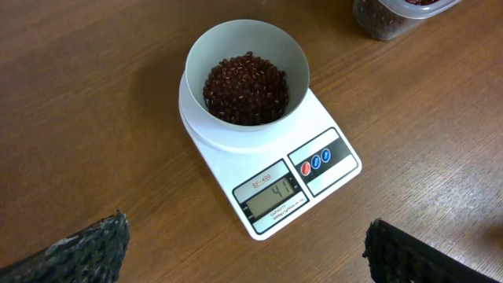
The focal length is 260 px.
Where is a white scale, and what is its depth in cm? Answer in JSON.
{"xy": [281, 165], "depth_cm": 28.5}
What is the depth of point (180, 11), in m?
0.37
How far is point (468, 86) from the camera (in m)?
0.36
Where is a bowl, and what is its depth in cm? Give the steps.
Location: (238, 36)
Opposite edges: (213, 27), (282, 120)
Size in pixels = √((282 − 213)² + (120 − 27)²) = 116 px
Real size ≈ 11.8 cm
Distance from the camera = focal length × real size / size in pixels = 260 × 11.8 / 116 = 26.4 cm
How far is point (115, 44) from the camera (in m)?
0.35
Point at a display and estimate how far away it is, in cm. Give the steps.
Location: (278, 192)
Opposite edges: (250, 210), (290, 184)
Size in pixels = √((290 − 250)² + (210 − 184)²) = 48 px
Real size ≈ 5.2 cm
Distance from the camera = focal length × real size / size in pixels = 260 × 5.2 / 48 = 28.2 cm
